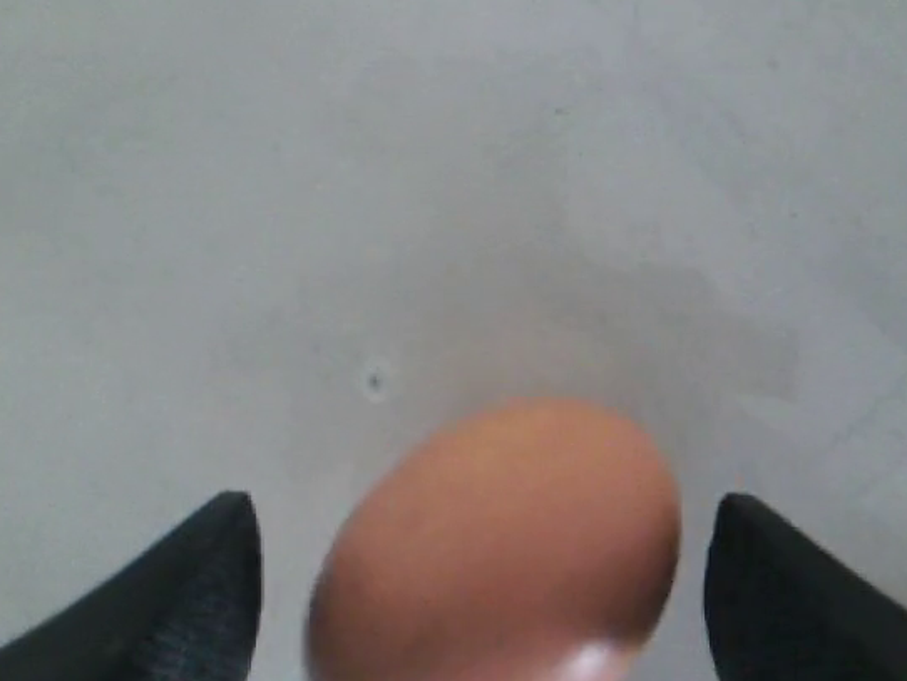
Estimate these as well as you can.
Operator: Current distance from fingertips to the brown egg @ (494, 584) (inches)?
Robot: 0.6
